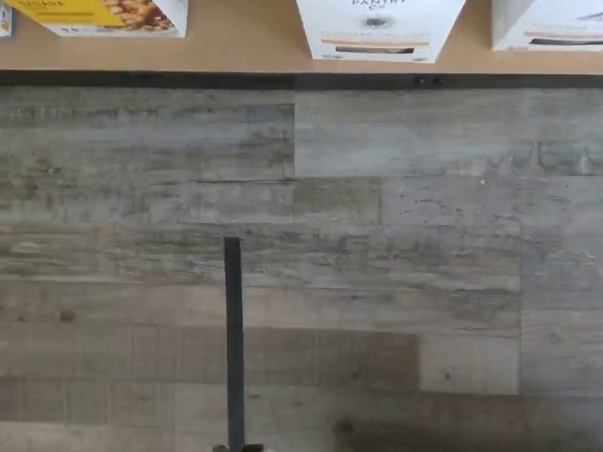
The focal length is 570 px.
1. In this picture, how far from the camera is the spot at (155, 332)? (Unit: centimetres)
66.1
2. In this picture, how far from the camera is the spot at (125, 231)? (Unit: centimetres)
66.0
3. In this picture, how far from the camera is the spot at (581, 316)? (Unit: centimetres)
61.4
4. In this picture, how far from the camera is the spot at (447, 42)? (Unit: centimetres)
55.2
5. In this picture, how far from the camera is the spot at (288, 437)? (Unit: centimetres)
65.0
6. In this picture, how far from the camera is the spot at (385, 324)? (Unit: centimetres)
63.6
